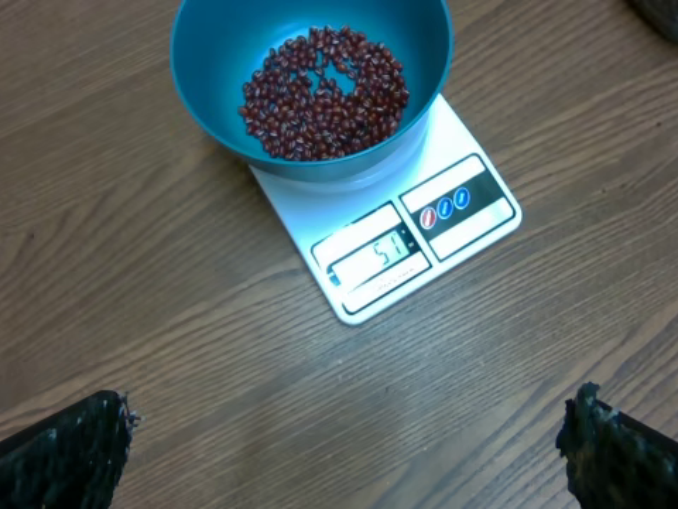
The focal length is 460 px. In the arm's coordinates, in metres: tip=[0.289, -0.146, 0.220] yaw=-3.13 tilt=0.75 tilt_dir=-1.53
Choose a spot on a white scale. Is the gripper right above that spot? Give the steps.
White scale: pixel (386, 226)
Going straight down, the gripper lands at: (358, 402)
Gap right in the picture ≈ 0.018 m
Gap up in the picture ≈ 0.119 m
Picture right, in the arm's axes = (cos(yaw), sin(yaw)) = (cos(-3.13), sin(-3.13)) = (-1.000, -0.012)
Picture up, in the arm's axes = (-sin(yaw), cos(yaw)) = (0.012, -1.000)
Move = gap right × picture right + gap up × picture up = 0.018 × (-1.000, -0.012) + 0.119 × (0.012, -1.000) = (-0.017, -0.119) m
New position = tip + move = (0.289, -0.146) + (-0.017, -0.119) = (0.272, -0.265) m
Length of the move = √((-0.017)² + (-0.119)²) = 0.120 m
Lined up (within 0.02 m)? 0.120 ≥ 0.02, so no
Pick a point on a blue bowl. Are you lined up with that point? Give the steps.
Blue bowl: pixel (226, 33)
Going straight down, the gripper lands at: (358, 402)
Gap right in the picture ≈ -0.091 m
Gap up in the picture ≈ 0.239 m
Picture right, in the arm's axes = (cos(yaw), sin(yaw)) = (cos(-3.13), sin(-3.13)) = (-1.000, -0.012)
Picture up, in the arm's axes = (-sin(yaw), cos(yaw)) = (0.012, -1.000)
Move = gap right × picture right + gap up × picture up = -0.091 × (-1.000, -0.012) + 0.239 × (0.012, -1.000) = (0.094, -0.238) m
New position = tip + move = (0.289, -0.146) + (0.094, -0.238) = (0.383, -0.384) m
Length of the move = √(0.094² + (-0.238)²) = 0.256 m
Lined up (within 0.02 m)? 0.256 ≥ 0.02, so no
